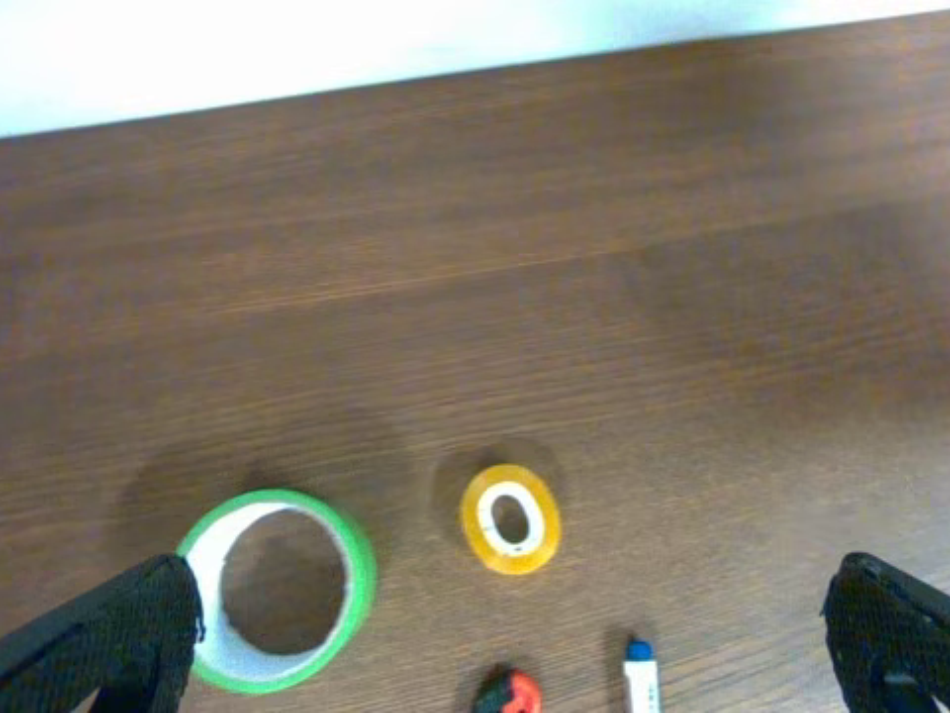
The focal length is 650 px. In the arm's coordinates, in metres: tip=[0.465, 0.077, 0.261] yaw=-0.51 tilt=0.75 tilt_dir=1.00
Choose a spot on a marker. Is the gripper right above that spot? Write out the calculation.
Marker: at (640, 656)
Going straight down, the gripper lands at: (489, 559)
Offset right in the image: about 0.081 m
Offset up in the image: about -0.048 m
Image right, in the arm's axes = (cos(yaw), sin(yaw)) = (cos(-0.51), sin(-0.51)) = (0.873, -0.488)
Image up, in the arm's axes = (-sin(yaw), cos(yaw)) = (0.488, 0.873)
Move = offset right * image right + offset up * image up = 0.081 * (0.873, -0.488) + (-0.048) * (0.488, 0.873) = (0.047, -0.081) m
New position = tip + move = (0.465, 0.077) + (0.047, -0.081) = (0.512, -0.004) m
Length of the move = sqrt(0.047^2 + (-0.081)^2) = 0.094 m
Lined up (within 0.02 m)? 0.094 >= 0.02, so no
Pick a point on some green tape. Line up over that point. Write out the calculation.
Green tape: at (252, 672)
Going straight down, the gripper lands at: (489, 559)
Offset right in the image: about -0.108 m
Offset up in the image: about -0.051 m
Image right, in the arm's axes = (cos(yaw), sin(yaw)) = (cos(-0.51), sin(-0.51)) = (0.873, -0.488)
Image up, in the arm's axes = (-sin(yaw), cos(yaw)) = (0.488, 0.873)
Move = offset right * image right + offset up * image up = -0.108 * (0.873, -0.488) + (-0.051) * (0.488, 0.873) = (-0.119, 0.008) m
New position = tip + move = (0.465, 0.077) + (-0.119, 0.008) = (0.346, 0.085) m
Length of the move = sqrt((-0.119)^2 + 0.008^2) = 0.119 m
Lined up before moving (within 0.02 m)? 0.119 >= 0.02, so no
